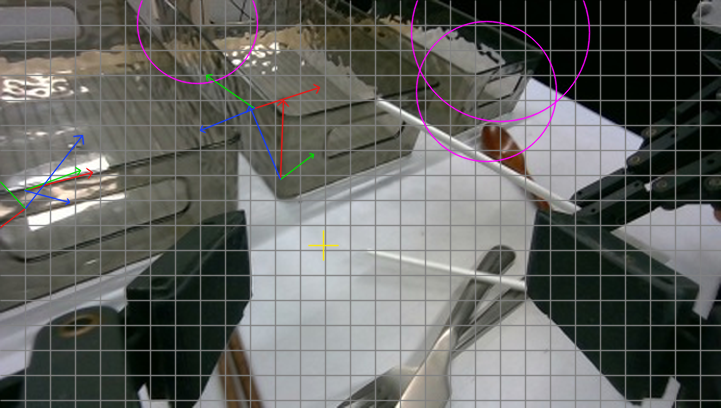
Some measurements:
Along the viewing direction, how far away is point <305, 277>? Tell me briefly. Its depth is about 24.3 centimeters.
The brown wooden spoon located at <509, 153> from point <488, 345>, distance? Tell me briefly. About 21.0 centimeters.
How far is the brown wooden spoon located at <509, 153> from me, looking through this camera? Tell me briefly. 37.2 centimeters from the camera.
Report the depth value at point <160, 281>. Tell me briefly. The camera is 6.5 centimeters from point <160, 281>.
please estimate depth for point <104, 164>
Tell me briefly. Roughly 27.5 centimeters from the viewpoint.
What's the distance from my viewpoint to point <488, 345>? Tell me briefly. 23.3 centimeters.
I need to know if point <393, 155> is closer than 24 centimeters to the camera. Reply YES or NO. NO
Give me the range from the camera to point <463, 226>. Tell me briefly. It's roughly 30.7 centimeters from the lens.
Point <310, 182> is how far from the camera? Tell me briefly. Its depth is about 29.2 centimeters.
